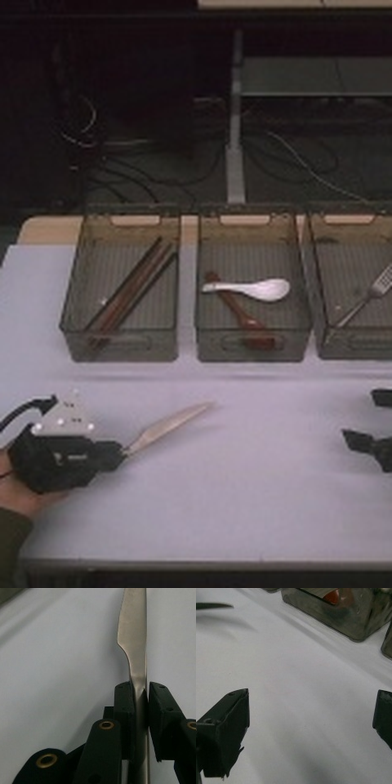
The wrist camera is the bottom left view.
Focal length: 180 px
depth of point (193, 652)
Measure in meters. About 0.135 meters
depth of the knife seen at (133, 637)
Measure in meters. About 0.110 meters
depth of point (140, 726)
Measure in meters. About 0.088 meters
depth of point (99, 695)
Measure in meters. About 0.126 meters
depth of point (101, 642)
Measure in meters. About 0.147 meters
